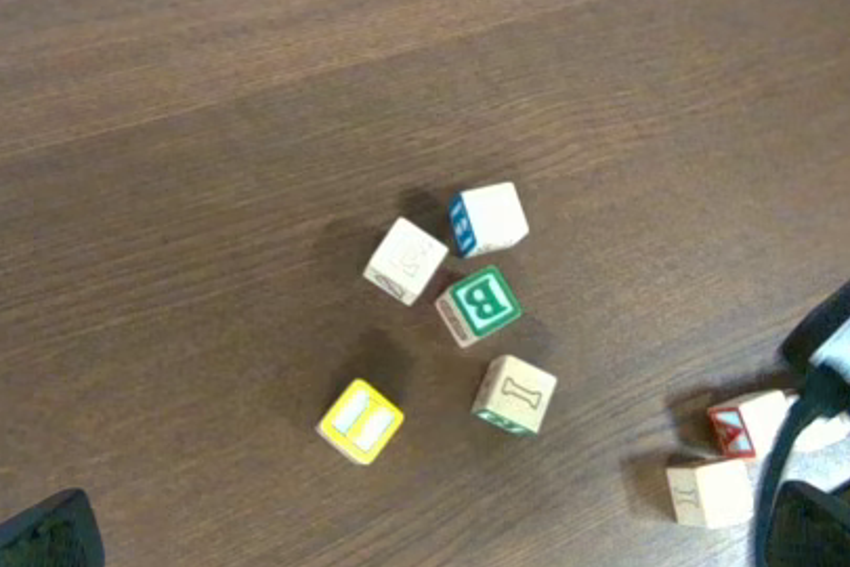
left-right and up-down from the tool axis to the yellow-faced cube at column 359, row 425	left: 3.7 centimetres, then down: 12.9 centimetres
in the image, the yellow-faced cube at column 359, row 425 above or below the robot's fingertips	above
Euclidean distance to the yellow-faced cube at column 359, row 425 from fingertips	23.1 centimetres
